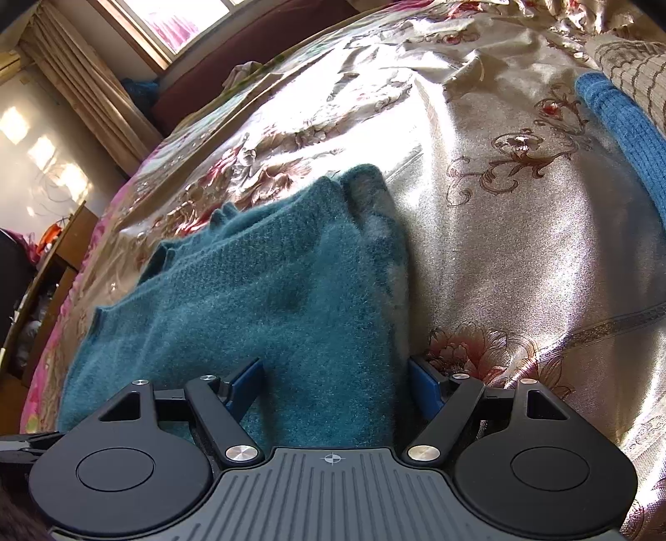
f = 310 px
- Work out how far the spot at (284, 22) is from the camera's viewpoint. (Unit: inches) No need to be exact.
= 53
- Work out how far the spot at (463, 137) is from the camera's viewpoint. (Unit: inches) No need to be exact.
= 7
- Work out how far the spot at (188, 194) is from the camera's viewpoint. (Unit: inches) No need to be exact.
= 19
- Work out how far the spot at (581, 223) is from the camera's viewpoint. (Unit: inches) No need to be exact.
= 5
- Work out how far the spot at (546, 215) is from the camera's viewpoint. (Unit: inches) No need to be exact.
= 5
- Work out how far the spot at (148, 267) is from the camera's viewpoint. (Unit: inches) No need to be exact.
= 13
